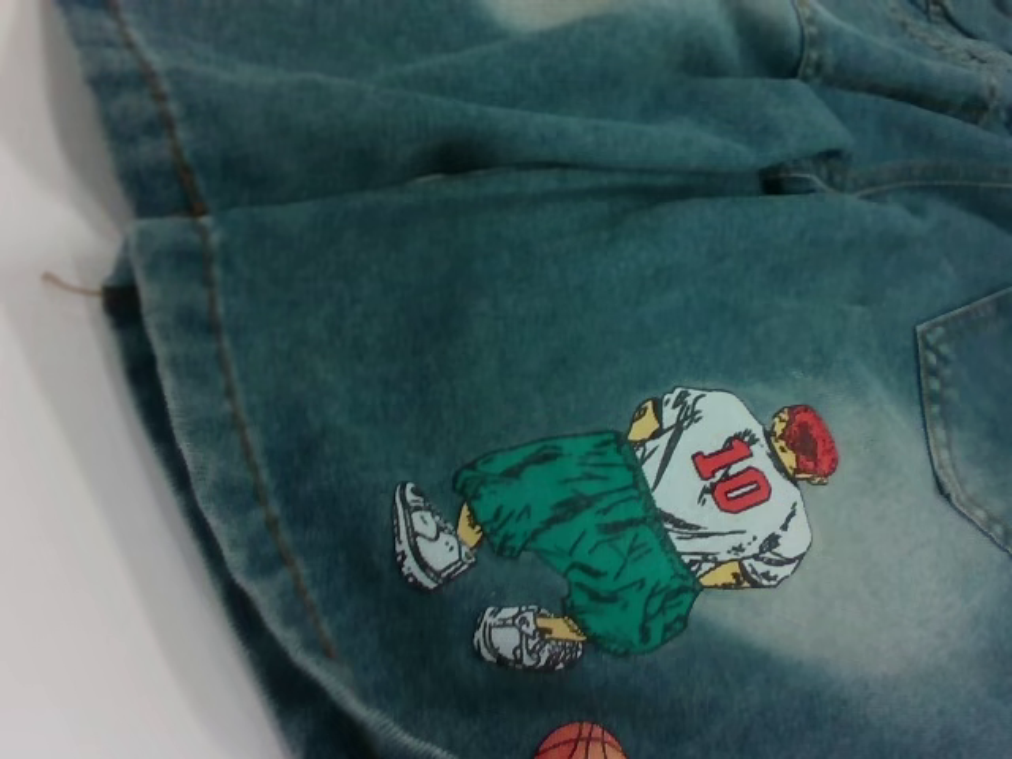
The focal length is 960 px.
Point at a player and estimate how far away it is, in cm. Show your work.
Position in the image: (675, 506)
Edge pixels: (591, 433), (664, 640)
Apparent size = sqrt((664 - 591)^2 + (640 - 433)^2) = 219 px
Actual size: about 5.4 cm
Distance from the camera = focal length * actual size / apparent size = 960 * 5.4 / 219 = 23.7 cm
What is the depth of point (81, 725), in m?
0.165
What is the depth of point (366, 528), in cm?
19.4
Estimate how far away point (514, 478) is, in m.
0.228
